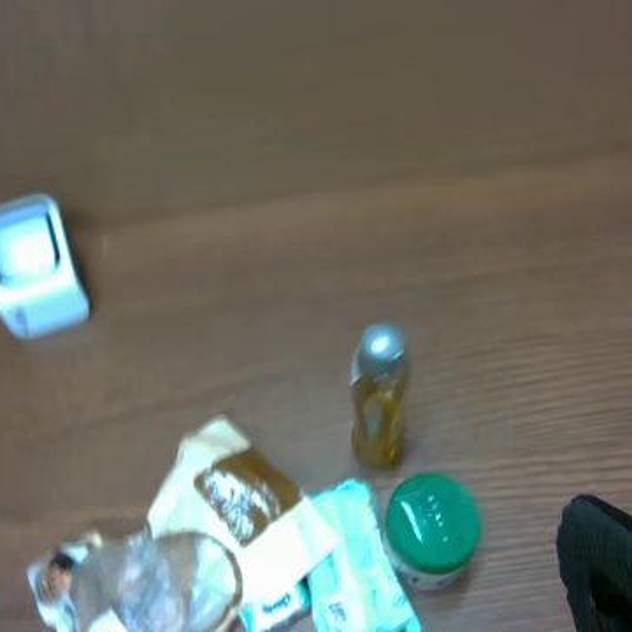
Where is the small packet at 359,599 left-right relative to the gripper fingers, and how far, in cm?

Right: 5.3 cm

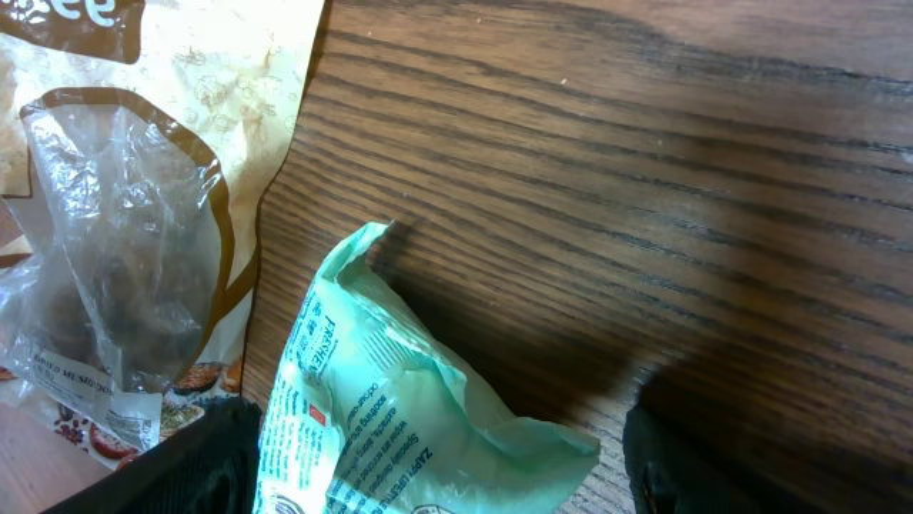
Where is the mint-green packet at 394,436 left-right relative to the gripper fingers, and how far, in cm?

Left: 1.1 cm

